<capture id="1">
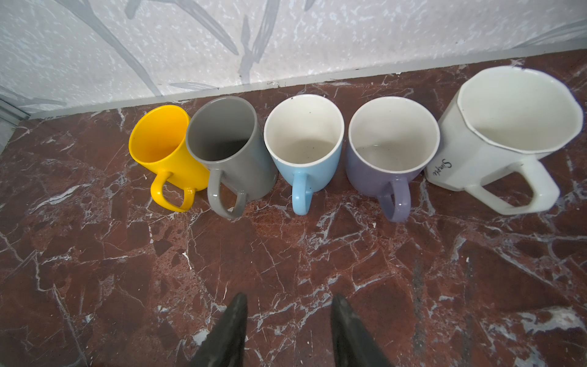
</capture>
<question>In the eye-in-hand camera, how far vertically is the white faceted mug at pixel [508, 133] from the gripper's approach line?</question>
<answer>1.4in up.</answer>
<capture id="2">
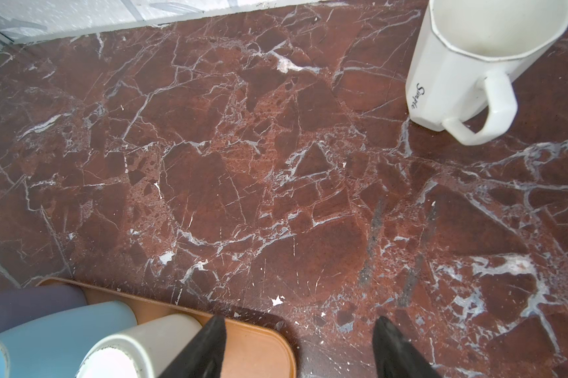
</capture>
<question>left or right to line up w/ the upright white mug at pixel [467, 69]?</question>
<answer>Right.</answer>
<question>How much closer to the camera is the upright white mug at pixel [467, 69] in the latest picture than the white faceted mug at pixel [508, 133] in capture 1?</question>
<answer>2.3in.</answer>
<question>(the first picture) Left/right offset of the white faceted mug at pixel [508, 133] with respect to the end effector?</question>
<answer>9.2in to the right.</answer>
